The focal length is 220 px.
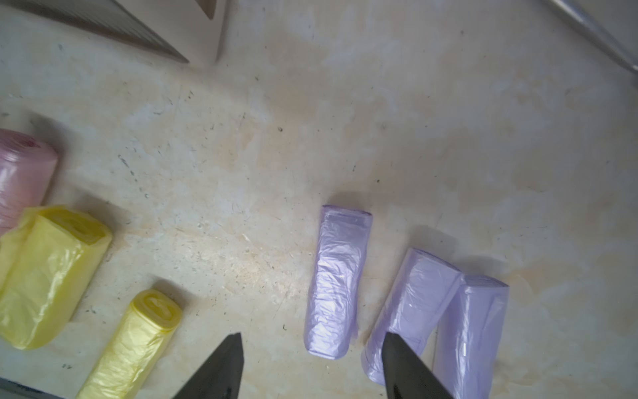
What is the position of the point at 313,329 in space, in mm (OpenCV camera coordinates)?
(-1, 80, 161)

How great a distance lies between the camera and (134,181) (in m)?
0.172

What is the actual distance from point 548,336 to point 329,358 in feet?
0.614

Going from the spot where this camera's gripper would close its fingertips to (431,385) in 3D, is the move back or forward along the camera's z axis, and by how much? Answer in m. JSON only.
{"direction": "back", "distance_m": 0.030}

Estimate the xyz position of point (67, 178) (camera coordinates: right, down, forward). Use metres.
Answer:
(-0.191, -0.024, 0.172)

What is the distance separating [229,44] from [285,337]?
21.6 centimetres

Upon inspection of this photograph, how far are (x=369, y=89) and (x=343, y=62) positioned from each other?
0.025 m

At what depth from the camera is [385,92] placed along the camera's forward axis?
0.158 metres

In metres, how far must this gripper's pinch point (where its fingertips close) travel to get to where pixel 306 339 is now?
0.079

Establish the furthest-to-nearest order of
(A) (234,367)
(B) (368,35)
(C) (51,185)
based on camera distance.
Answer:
(C) (51,185), (B) (368,35), (A) (234,367)

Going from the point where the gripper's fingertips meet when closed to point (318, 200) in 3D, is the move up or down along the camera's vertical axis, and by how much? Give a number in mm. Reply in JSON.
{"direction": "up", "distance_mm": 57}

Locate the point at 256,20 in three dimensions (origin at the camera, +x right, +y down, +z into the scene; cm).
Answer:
(-4.0, -12.0, 15.2)

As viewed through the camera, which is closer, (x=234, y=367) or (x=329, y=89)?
(x=234, y=367)

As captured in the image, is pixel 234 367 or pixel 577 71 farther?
pixel 577 71

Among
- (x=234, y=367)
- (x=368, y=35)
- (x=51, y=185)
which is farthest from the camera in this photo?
(x=51, y=185)

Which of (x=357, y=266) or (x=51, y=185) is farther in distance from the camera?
(x=51, y=185)

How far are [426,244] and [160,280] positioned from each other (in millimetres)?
219

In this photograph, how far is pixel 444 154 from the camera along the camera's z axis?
16.5 centimetres

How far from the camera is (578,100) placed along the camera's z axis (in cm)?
15.7

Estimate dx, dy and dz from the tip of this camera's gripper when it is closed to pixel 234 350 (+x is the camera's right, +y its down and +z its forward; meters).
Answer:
(-0.031, -0.002, -0.012)

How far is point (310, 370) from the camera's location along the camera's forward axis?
0.653ft

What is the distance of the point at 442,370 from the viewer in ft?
0.591

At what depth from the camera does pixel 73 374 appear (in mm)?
205

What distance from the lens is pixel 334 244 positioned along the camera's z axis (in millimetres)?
154

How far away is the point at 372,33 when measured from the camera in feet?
0.500

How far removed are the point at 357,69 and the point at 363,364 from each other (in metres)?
0.206

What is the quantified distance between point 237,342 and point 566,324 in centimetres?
26.2
